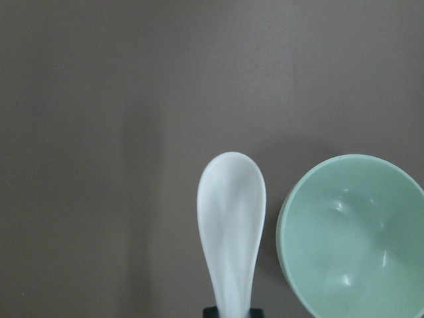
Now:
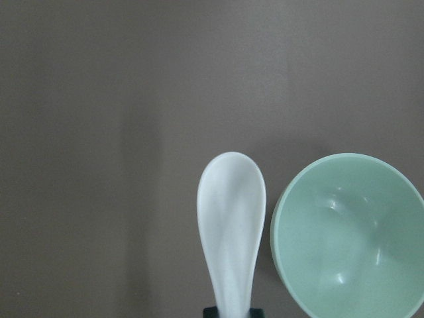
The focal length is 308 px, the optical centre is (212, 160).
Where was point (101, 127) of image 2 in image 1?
[106, 127]
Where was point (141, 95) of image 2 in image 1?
[146, 95]
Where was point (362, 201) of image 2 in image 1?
[368, 202]
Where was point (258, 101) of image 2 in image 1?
[264, 102]
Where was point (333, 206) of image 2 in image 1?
[339, 207]
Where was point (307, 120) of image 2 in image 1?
[313, 121]
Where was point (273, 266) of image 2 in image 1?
[278, 268]
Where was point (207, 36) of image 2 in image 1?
[212, 36]
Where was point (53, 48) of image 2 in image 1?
[58, 48]
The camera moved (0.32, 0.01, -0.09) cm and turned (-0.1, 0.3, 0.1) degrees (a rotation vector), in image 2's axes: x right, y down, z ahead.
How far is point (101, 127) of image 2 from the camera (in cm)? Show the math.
Same point in image 1: (106, 127)
Lens distortion: small
Corrected for the turn = (106, 127) rotated by (0.1, -0.3, -0.1) degrees = (104, 127)
Parallax in x = 104 - 101 = 3 px, too small to triangulate
Estimated depth ≈ 27.7 cm
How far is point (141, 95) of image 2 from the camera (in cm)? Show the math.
Same point in image 1: (146, 95)
Lens distortion: small
Corrected for the turn = (146, 95) rotated by (0.1, -0.3, -0.1) degrees = (144, 94)
Parallax in x = 144 - 141 = 3 px, too small to triangulate
Estimated depth ≈ 28.8 cm
